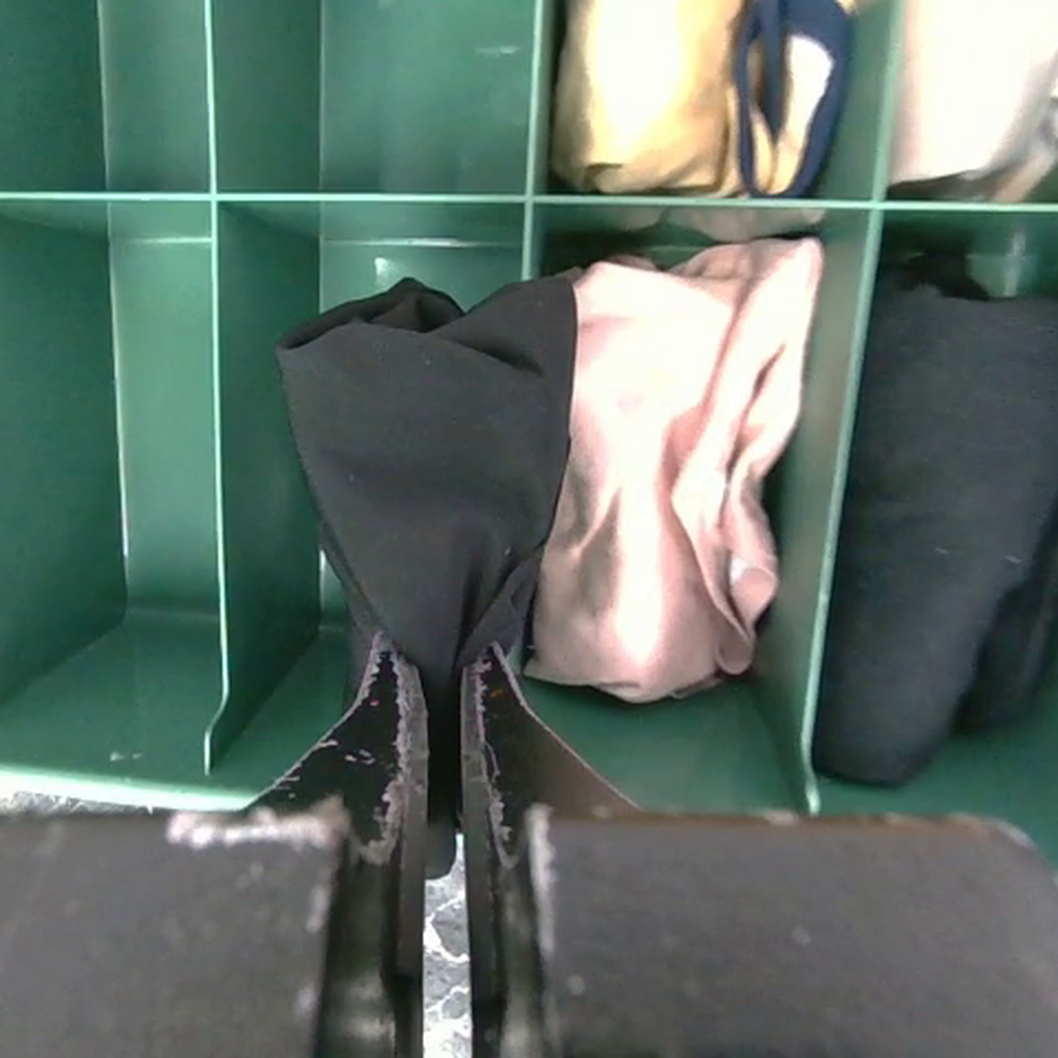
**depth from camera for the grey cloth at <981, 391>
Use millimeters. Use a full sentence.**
The estimated depth of the grey cloth at <981, 391> from the camera is 148 mm.

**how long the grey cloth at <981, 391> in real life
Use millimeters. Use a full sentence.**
In real life, the grey cloth at <981, 391> is about 87 mm long.

